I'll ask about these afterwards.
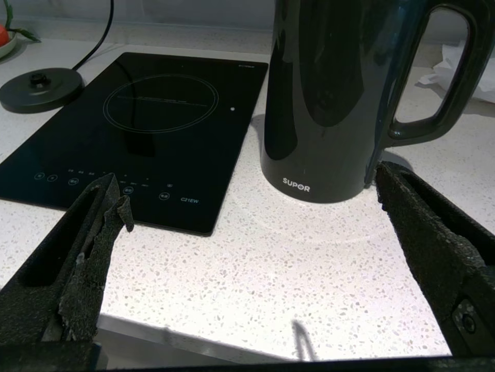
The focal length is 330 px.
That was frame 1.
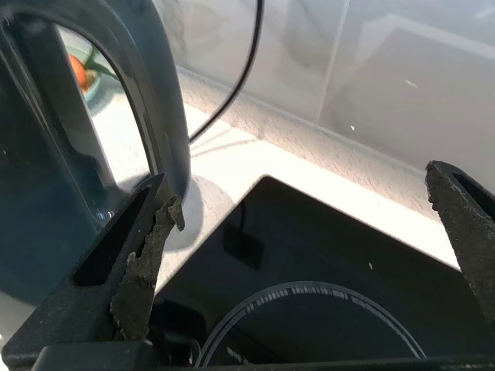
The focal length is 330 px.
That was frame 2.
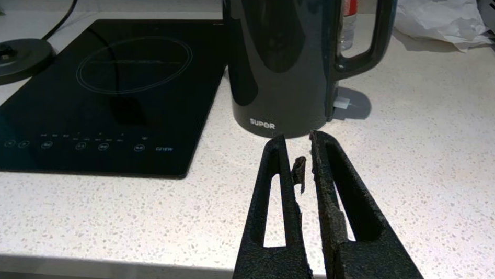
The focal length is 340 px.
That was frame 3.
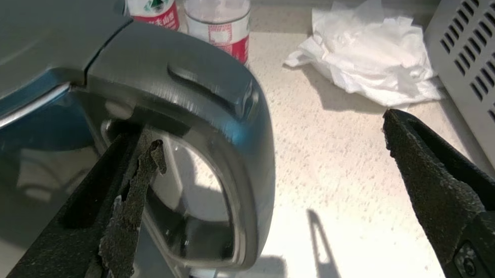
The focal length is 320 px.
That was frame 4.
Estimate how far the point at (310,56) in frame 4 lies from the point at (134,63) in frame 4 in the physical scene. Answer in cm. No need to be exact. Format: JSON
{"result_cm": 34}
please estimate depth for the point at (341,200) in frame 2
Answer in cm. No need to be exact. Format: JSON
{"result_cm": 36}
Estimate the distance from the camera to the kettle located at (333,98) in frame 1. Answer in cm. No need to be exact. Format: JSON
{"result_cm": 31}
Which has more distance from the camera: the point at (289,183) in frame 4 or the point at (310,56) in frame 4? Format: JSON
{"result": "point at (310,56) in frame 4"}
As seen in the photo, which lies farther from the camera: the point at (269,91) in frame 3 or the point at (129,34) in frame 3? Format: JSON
{"result": "point at (129,34) in frame 3"}
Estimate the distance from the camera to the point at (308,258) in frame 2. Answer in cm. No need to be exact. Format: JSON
{"result_cm": 31}
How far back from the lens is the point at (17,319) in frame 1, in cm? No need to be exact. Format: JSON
{"result_cm": 7}
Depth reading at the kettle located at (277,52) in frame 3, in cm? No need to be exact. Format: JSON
{"result_cm": 36}
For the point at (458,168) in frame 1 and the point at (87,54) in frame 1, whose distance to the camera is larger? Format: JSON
{"result": "point at (87,54) in frame 1"}
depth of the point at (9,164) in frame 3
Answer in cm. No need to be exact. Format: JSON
{"result_cm": 43}
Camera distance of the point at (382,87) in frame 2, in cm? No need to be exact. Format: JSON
{"result_cm": 31}
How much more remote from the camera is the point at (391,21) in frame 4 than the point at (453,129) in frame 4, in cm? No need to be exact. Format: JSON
{"result_cm": 8}
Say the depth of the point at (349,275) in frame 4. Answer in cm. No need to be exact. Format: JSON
{"result_cm": 28}
